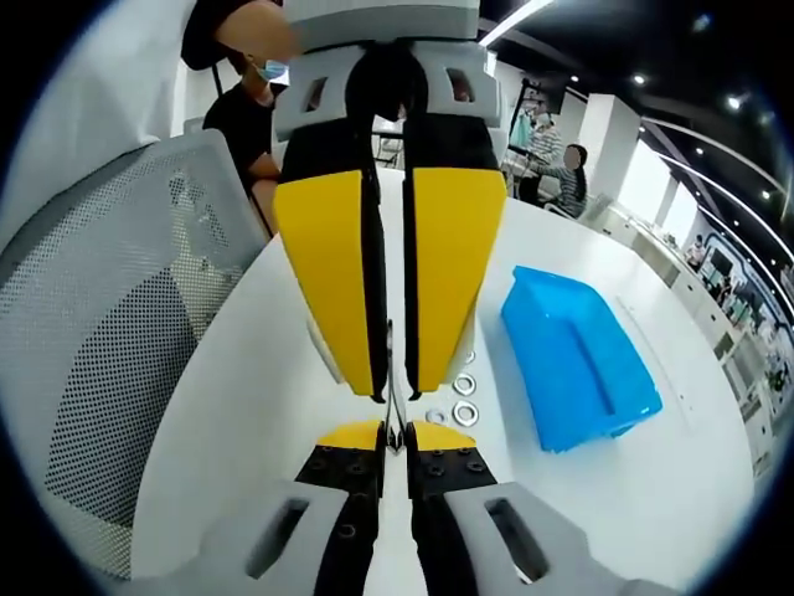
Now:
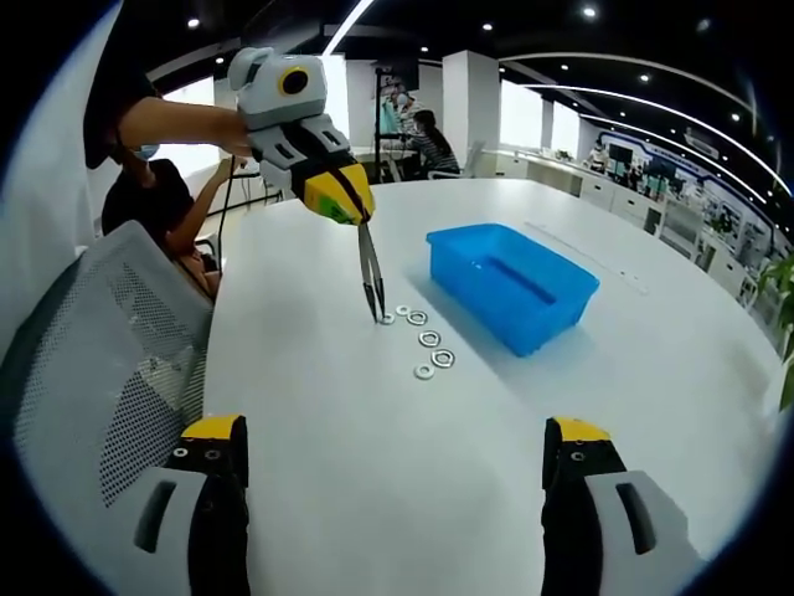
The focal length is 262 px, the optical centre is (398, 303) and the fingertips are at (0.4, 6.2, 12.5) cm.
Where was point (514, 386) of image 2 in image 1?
[520, 479]
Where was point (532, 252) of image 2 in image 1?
[613, 334]
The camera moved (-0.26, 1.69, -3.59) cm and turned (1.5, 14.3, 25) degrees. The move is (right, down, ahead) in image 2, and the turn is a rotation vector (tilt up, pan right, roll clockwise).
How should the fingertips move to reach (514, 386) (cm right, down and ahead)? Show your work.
In image 1: (520, 479)
Lens distortion: too large to triangulate
Depth ≈ 18.2 cm
Right of the camera ≈ 9.0 cm
Down from the camera ≈ 6.5 cm
From the fingertips = (right, down, depth) - fingertips = (9.0, 6.5, 18.2) - (0.4, 6.2, 12.5) = (8.6, 0.3, 5.7) cm
Between the fingers? no
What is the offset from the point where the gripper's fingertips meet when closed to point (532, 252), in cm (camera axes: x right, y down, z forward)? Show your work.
In image 1: (613, 334)
Lens distortion: too large to triangulate
Depth ≈ 28.3 cm
Right of the camera ≈ 16.2 cm
Down from the camera ≈ -6.1 cm
From the fingertips = (right, down, depth) - fingertips = (16.2, -6.1, 28.3) - (0.4, 6.2, 12.5) = (15.8, -12.3, 15.8) cm
Between the fingers? no
